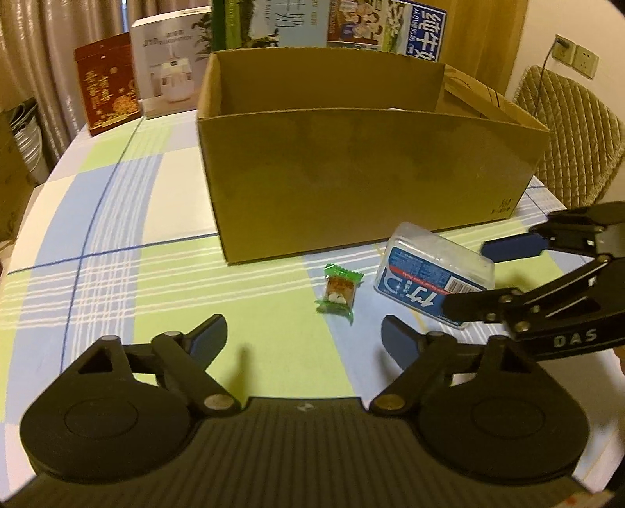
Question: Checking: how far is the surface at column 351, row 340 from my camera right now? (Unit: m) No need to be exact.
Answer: The depth of the surface at column 351, row 340 is 0.20 meters.

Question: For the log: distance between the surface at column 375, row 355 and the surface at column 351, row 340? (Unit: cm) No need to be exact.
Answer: Taking depth into account, the surface at column 375, row 355 and the surface at column 351, row 340 are 2 centimeters apart.

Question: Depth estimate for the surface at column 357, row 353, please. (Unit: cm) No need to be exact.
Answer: The surface at column 357, row 353 lies at roughly 20 centimeters from the camera.

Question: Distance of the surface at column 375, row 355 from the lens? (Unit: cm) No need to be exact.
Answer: The surface at column 375, row 355 has a depth from the camera of 19 centimeters.

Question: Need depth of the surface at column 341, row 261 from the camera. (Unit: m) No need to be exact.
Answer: Looking through the camera, the surface at column 341, row 261 is about 0.25 meters away.

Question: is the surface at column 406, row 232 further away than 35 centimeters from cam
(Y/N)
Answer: N

